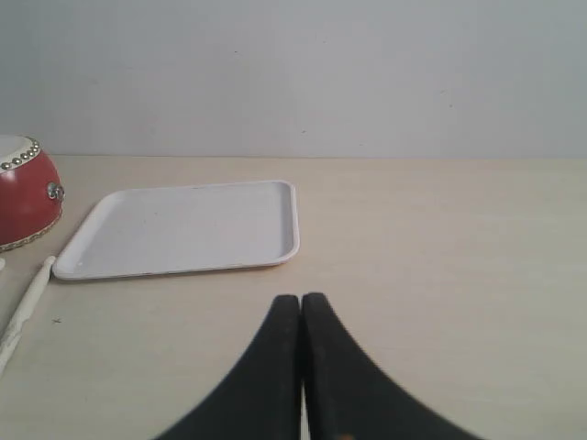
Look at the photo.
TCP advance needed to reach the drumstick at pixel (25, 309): 11 in
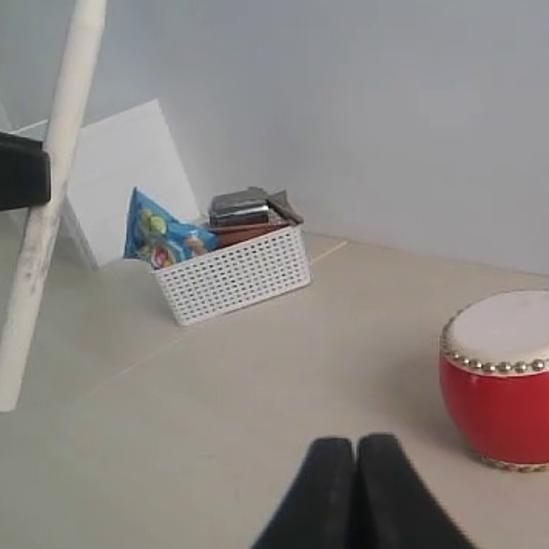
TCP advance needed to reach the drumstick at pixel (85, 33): 10 in
